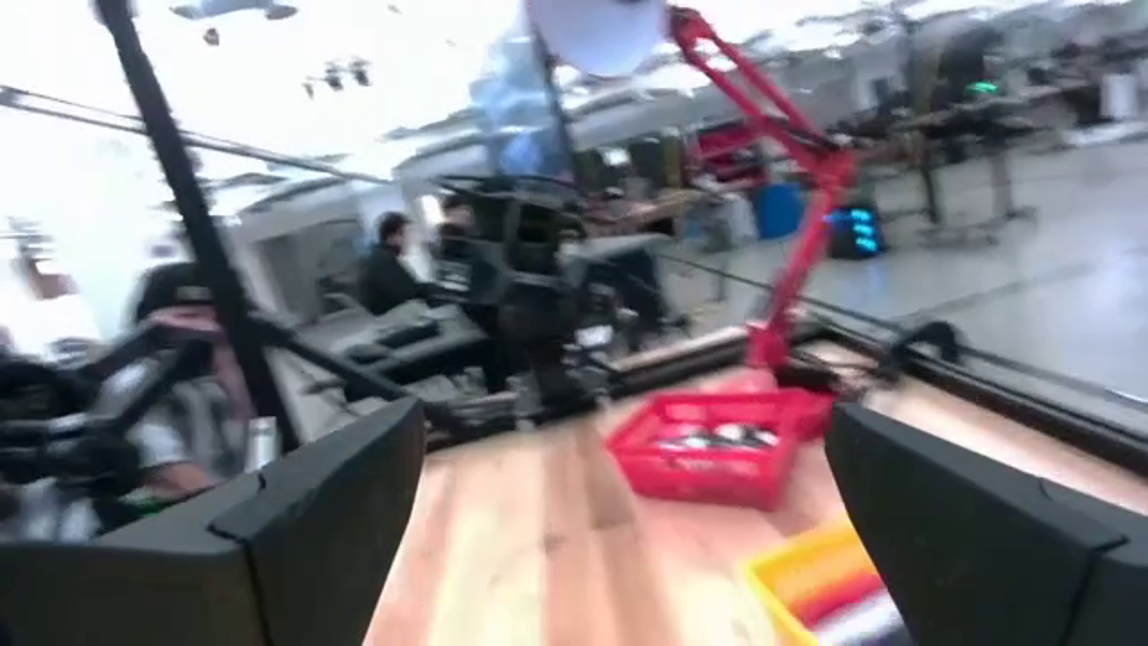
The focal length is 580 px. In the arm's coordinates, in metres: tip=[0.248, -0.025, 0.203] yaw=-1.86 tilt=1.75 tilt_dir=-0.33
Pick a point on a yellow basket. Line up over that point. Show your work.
Yellow basket: pixel (822, 557)
Going straight down, the gripper lands: below the image
Error right in the image ~ 0.083 m
Error up in the image ~ 0.184 m
Image right, in the arm's axes = (cos(yaw), sin(yaw)) = (cos(-1.86), sin(-1.86)) = (-0.285, -0.958)
Image up, in the arm's axes = (-sin(yaw), cos(yaw)) = (0.958, -0.285)
Move = error right * image right + error up * image up = 0.083 * (-0.285, -0.958) + 0.184 * (0.958, -0.285) = (0.153, -0.132) m
New position = tip + move = (0.248, -0.025) + (0.153, -0.132) = (0.401, -0.157) m
Distance to move = sqrt(0.153**2 + (-0.132)**2) = 0.202 m
Lined up before the move (within 0.02 m)? 0.202 >= 0.02, so no
